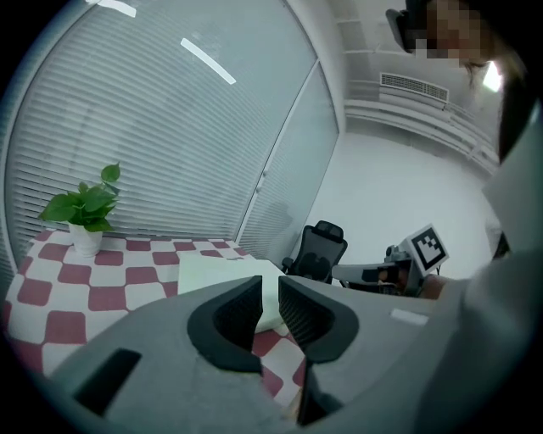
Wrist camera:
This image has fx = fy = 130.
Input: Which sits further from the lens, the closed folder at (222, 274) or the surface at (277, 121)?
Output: It would be the surface at (277, 121).
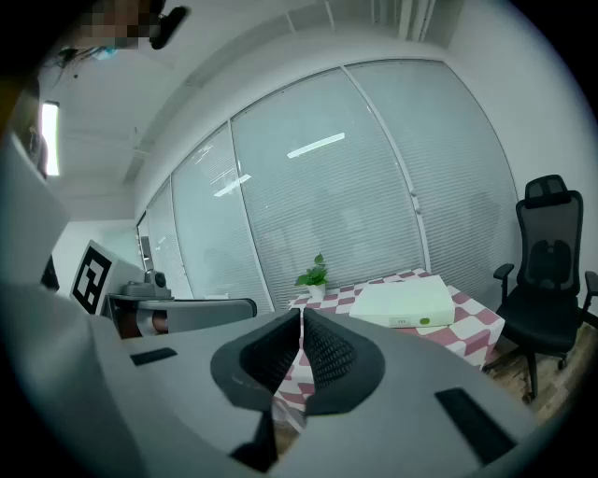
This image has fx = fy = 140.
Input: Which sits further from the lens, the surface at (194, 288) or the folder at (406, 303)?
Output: It would be the surface at (194, 288).
